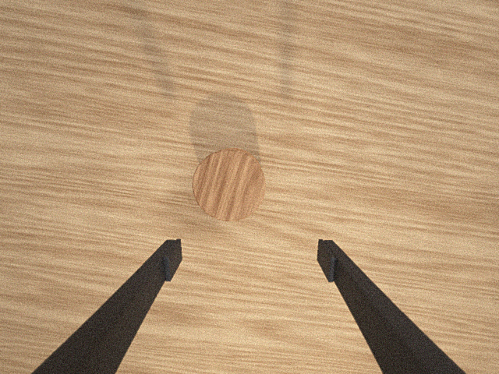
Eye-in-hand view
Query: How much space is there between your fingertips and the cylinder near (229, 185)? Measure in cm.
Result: approx. 5.6 cm
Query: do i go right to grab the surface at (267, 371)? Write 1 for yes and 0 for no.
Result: 1
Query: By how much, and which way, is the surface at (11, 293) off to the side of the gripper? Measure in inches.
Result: left 9.9 in
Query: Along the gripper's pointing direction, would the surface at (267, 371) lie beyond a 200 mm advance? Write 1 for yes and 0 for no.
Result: 0
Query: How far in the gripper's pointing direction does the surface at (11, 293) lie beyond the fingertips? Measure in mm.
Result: approx. 87 mm
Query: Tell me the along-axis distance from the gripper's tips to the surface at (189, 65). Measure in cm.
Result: approx. 9.4 cm
